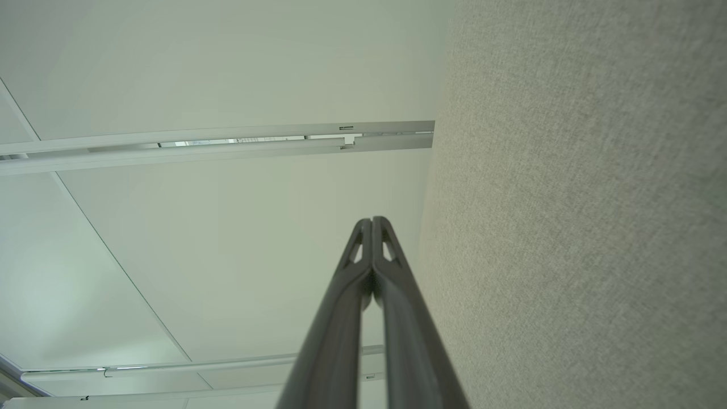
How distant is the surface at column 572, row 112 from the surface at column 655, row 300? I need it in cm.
10.4 centimeters
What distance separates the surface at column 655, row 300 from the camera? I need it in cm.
11.6 centimeters
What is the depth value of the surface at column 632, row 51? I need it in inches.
4.8 inches
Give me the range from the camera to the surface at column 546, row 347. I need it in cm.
18.3 centimeters
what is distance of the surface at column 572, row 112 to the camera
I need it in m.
0.157 meters
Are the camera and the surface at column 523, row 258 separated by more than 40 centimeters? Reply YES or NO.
NO
